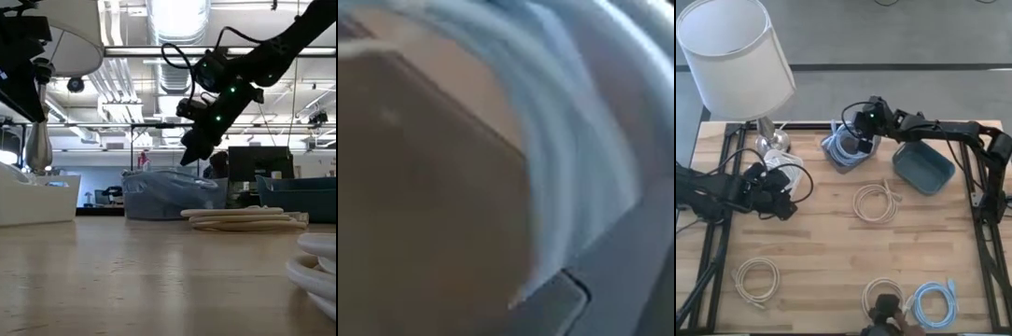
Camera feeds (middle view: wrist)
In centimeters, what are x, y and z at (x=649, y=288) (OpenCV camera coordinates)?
(1.4, 1.2, 7.1)

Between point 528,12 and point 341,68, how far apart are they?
94 mm

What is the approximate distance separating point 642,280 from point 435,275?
142 millimetres

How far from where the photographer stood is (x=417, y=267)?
211 millimetres

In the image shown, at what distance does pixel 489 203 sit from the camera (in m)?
0.218

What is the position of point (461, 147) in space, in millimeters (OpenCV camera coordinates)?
(-12, -6, 221)

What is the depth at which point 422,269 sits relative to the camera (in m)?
0.211

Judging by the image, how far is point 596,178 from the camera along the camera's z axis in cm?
15.1

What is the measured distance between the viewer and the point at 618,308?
68 millimetres

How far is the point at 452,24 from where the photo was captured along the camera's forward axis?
0.143m

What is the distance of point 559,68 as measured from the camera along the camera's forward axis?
0.144 meters

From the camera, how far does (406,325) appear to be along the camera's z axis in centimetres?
20.6

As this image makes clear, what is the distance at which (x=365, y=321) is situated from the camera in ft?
0.672

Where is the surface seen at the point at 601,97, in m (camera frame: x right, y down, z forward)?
(0.019, -0.015, 0.148)
